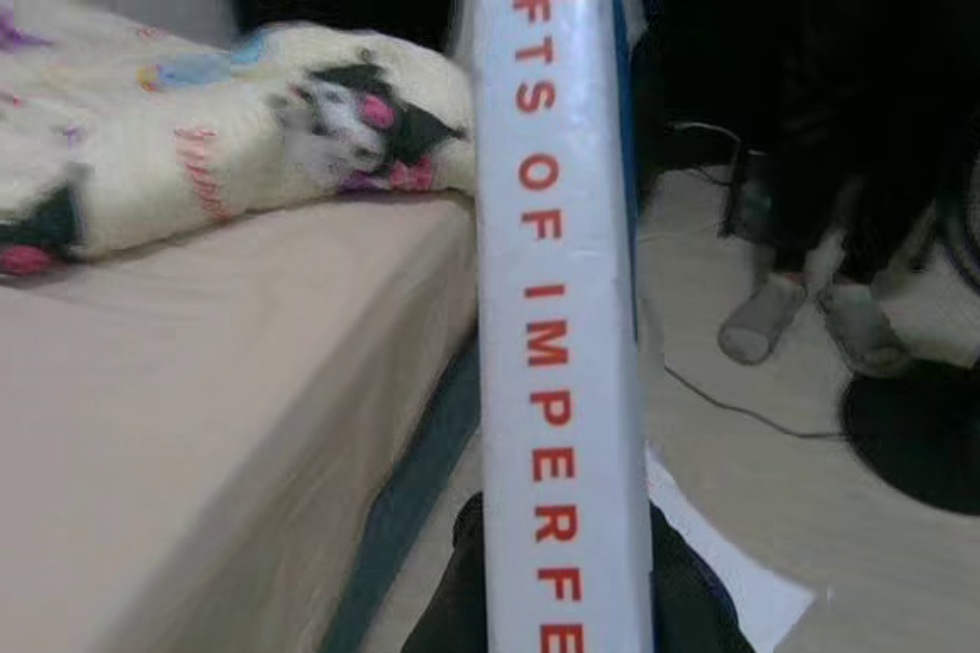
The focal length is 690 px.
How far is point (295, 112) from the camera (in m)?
0.758
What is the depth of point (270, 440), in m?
0.616
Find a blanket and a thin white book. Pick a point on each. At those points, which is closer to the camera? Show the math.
Blanket: at (104, 168), depth ≈ 71.4 cm
Thin white book: at (563, 441), depth ≈ 6.2 cm
Comparison: 6.2 < 71.4
Closer: thin white book
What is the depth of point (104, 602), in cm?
50.1
